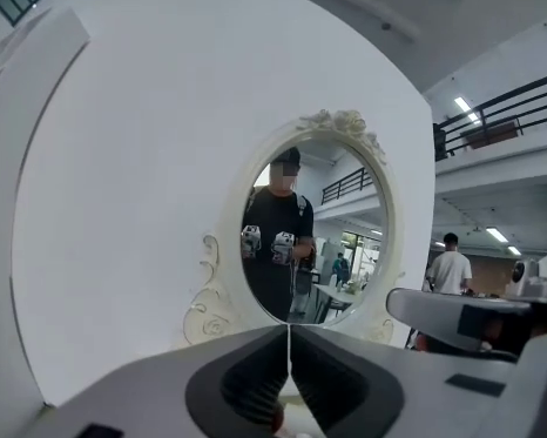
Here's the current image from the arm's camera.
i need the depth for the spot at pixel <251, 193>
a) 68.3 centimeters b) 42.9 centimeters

b

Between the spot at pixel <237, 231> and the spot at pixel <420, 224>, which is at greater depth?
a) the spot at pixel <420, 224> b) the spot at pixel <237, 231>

a

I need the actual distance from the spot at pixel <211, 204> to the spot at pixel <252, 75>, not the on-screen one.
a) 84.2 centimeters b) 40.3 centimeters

b

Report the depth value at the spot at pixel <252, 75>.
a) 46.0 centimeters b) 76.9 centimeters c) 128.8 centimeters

a

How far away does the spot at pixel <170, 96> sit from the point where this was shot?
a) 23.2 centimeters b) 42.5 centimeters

b

